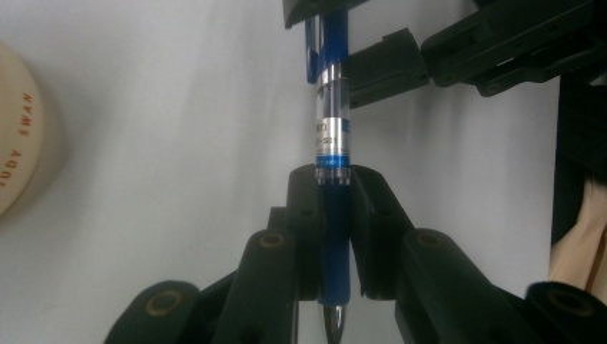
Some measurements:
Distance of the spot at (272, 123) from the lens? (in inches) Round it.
It's roughly 6 inches from the lens.
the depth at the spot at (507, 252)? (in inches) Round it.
Looks like 6 inches.
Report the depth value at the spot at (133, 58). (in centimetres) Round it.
It's 15 centimetres away.
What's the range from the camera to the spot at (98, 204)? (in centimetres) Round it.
14 centimetres, roughly.
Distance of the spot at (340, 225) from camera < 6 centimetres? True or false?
false
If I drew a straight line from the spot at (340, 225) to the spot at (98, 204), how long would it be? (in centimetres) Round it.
I'd say 11 centimetres.
